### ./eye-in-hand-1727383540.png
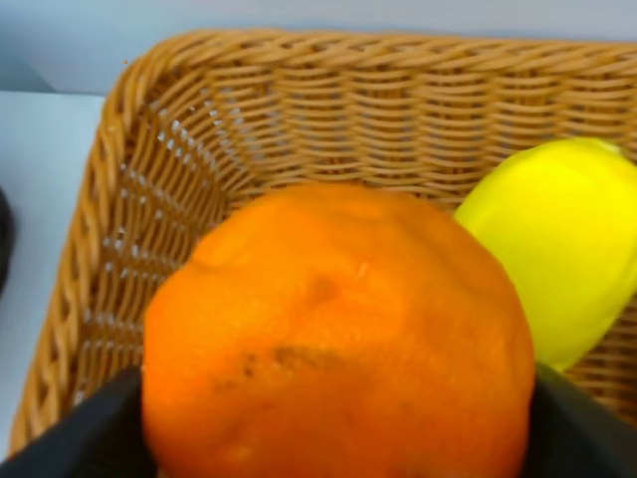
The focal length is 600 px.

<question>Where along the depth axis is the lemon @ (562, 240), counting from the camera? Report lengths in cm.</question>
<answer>17.4 cm</answer>
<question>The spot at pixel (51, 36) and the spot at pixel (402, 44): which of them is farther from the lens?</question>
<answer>The spot at pixel (51, 36)</answer>
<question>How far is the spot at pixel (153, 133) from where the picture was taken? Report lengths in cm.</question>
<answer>21.6 cm</answer>
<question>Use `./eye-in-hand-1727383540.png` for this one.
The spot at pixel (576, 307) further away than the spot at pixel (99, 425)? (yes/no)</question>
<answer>Yes</answer>
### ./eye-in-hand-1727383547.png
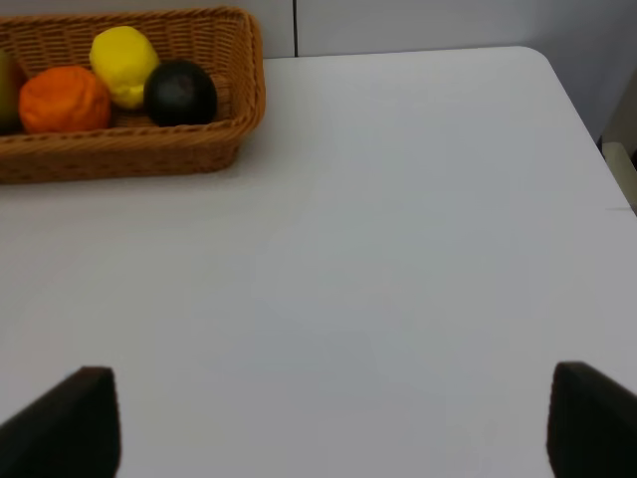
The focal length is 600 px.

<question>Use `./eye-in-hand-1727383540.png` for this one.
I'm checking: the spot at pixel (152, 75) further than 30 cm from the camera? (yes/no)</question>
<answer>No</answer>
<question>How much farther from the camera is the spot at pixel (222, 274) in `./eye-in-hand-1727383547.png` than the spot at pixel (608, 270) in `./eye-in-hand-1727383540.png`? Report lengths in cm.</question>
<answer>28.8 cm</answer>
